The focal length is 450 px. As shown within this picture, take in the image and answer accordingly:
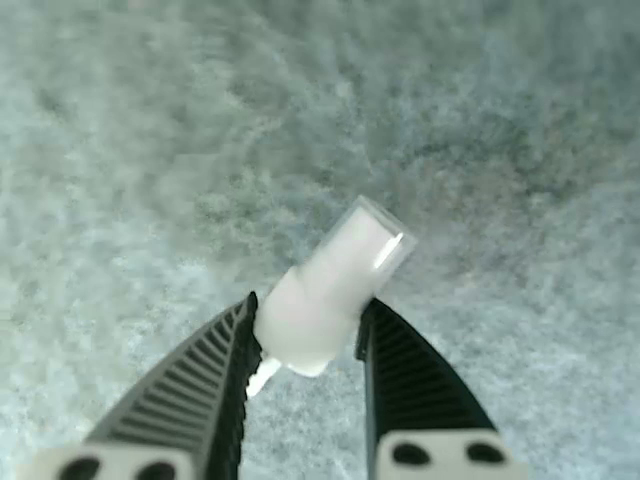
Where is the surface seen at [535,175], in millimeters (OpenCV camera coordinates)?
(60, -19, 126)

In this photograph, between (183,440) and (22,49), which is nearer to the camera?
(183,440)

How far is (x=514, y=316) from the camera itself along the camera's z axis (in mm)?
142

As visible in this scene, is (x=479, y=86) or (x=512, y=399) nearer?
(x=479, y=86)

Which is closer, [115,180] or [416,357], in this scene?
[416,357]

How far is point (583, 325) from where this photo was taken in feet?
0.455

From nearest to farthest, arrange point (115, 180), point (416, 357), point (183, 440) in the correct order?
point (183, 440) < point (416, 357) < point (115, 180)

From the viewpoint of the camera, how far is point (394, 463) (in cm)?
7.2

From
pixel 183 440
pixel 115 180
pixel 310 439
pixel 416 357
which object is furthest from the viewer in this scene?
pixel 310 439

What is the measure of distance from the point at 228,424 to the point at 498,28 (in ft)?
0.371

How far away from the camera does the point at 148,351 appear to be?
0.182 metres

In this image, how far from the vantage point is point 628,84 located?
0.113m

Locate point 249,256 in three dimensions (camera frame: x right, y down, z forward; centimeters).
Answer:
(-2.3, 0.5, 15.3)

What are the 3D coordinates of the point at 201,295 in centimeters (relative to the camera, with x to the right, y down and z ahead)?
(-4.3, 1.9, 16.5)

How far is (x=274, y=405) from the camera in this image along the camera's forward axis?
0.178 meters

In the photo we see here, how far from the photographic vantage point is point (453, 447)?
0.074 metres

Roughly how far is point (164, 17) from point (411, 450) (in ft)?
0.415

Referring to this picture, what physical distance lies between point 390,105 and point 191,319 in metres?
0.105

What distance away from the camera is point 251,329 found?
0.119 meters

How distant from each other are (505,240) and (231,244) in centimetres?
8.7

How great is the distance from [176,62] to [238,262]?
0.214ft

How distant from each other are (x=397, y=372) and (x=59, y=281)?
144 mm

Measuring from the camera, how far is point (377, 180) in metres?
0.135
